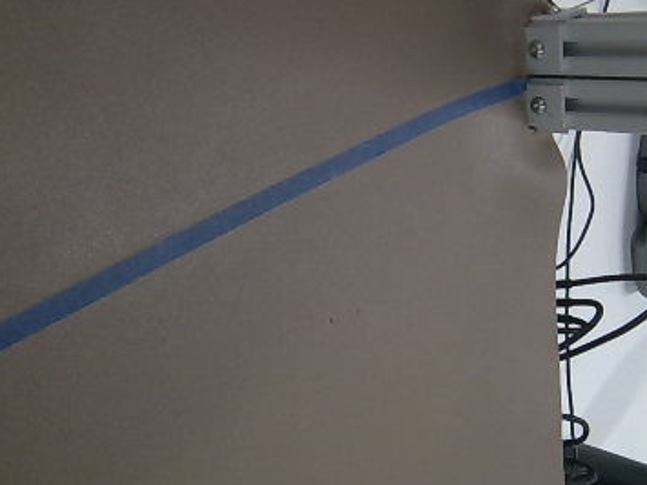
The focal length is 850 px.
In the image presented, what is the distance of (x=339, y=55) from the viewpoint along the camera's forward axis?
39.6cm

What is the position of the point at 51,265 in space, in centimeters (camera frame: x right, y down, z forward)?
(-9.8, 0.8, 30.5)

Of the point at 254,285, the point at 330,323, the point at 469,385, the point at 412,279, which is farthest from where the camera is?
the point at 469,385

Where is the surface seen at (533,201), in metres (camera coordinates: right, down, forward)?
(0.133, -0.026, 0.543)

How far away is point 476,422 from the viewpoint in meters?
0.539

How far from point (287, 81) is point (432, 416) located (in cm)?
23.0

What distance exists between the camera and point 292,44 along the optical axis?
37.4 cm

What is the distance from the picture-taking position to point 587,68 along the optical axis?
0.480 m

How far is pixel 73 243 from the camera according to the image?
310 millimetres

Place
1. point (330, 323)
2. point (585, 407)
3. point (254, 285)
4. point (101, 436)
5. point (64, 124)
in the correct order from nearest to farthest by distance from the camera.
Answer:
point (64, 124), point (101, 436), point (254, 285), point (330, 323), point (585, 407)

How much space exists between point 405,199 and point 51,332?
208mm

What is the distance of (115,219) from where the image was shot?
0.322 meters

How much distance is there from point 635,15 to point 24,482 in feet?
1.250

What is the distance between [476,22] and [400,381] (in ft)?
0.659

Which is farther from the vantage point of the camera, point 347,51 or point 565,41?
point 565,41

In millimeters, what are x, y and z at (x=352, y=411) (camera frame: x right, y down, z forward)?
(15, 89, 444)

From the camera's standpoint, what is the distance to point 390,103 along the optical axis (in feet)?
1.404

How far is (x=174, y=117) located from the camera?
33.5cm

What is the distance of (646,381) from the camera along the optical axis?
100.9 centimetres

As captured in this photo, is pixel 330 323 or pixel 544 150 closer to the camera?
pixel 330 323

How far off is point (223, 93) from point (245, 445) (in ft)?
0.527

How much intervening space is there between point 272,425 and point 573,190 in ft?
1.593
